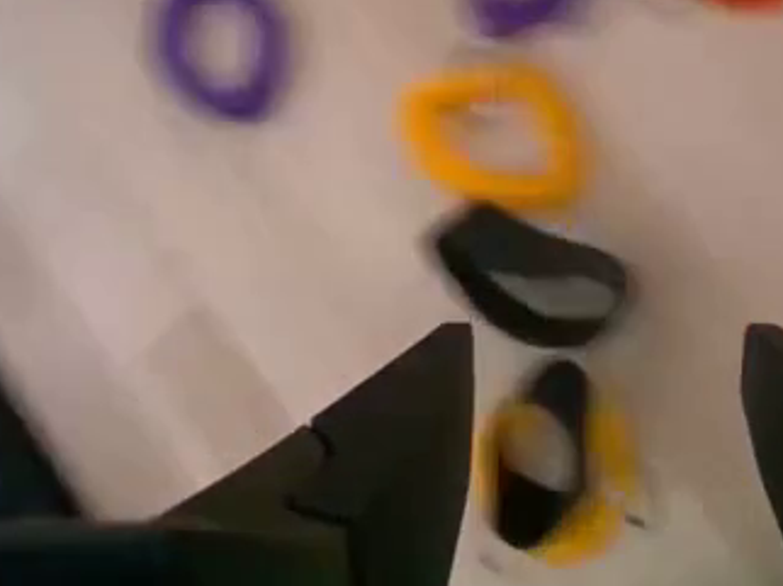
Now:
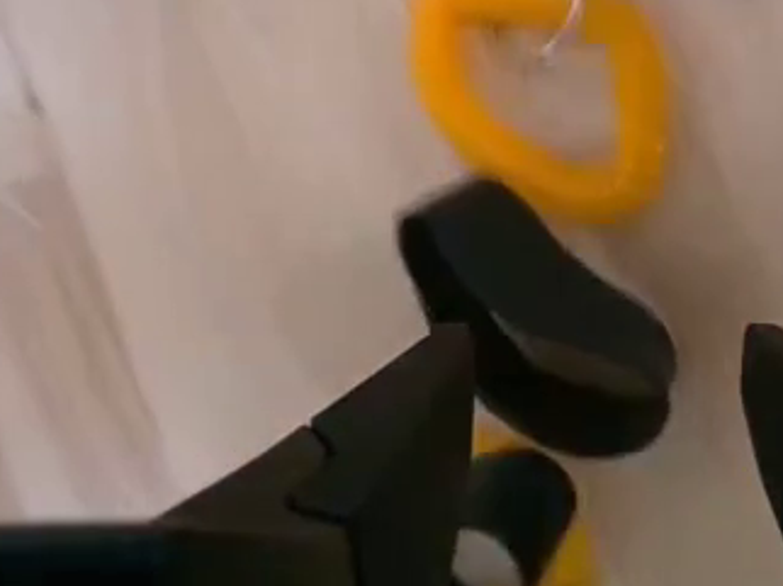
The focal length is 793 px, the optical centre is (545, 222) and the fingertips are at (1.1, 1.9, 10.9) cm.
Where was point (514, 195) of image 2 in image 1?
[495, 206]
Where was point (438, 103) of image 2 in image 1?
[431, 162]
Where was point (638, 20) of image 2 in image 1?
[539, 74]
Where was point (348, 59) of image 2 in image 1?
[368, 159]
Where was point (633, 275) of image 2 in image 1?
[591, 234]
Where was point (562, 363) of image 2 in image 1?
[557, 301]
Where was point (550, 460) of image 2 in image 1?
[573, 370]
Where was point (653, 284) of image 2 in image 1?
[605, 236]
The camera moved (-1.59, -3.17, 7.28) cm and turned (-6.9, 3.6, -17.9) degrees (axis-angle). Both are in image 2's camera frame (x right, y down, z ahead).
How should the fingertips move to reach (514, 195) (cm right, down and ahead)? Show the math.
Match in image 1: (495, 206)
Lens distortion: small
With the camera's turn undone = (495, 206) rotated by (6.9, -3.6, 17.9) degrees = (467, 88)
Disparity in y = 88 − 195 = -107 px
Pixels from centre = 88 − 222 = -134 px
Depth = (focal length × move down − pixels from centre × move ahead) ÷ disparity = (793 × (-3.17) − (-134) × 7.28) ÷ (-107) = (-2513.81 − (-975.52)) ÷ (-107) = -1538.29 ÷ (-107) = 14.4 cm
Right of the camera = (x − centre x) × depth ÷ focal length = (514 − 545) × 14.4 ÷ 793 = -0.6 cm
Down from the camera = (y − centre y) × depth ÷ focal length = (195 − 222) × 14.4 ÷ 793 = -0.5 cm
Offset = (right, down, depth) − fingertips = (-0.6, -0.5, 14.4) − (1.1, 1.9, 10.9) = (-1.7, -2.4, 3.5) cm
Is that point where the fingertips would close? no
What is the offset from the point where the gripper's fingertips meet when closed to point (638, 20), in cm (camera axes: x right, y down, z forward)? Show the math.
Match in image 1: (539, 74)
Lens distortion: small
With the camera's turn undone = (539, 74) rotated by (6.9, -3.6, 17.9) degrees = (551, -28)
Disparity in x = 551 − 638 = -87 px
Pixels from centre = 551 − 545 = 6 px
Depth = (focal length × move right − pixels from centre × move ahead) ÷ disparity = (793 × (-1.59) − 6 × 7.28) ÷ (-87) = (-1260.87 − 43.68) ÷ (-87) = -1304.55 ÷ (-87) = 15.0 cm
Right of the camera = (x − centre x) × depth ÷ focal length = (638 − 545) × 15.0 ÷ 793 = 1.8 cm
Down from the camera = (y − centre y) × depth ÷ focal length = (20 − 222) × 15.0 ÷ 793 = -3.8 cm
Offset = (right, down, depth) − fingertips = (1.8, -3.8, 15.0) − (1.1, 1.9, 10.9) = (0.7, -5.7, 4.1) cm
Is that point where the fingertips would close? no
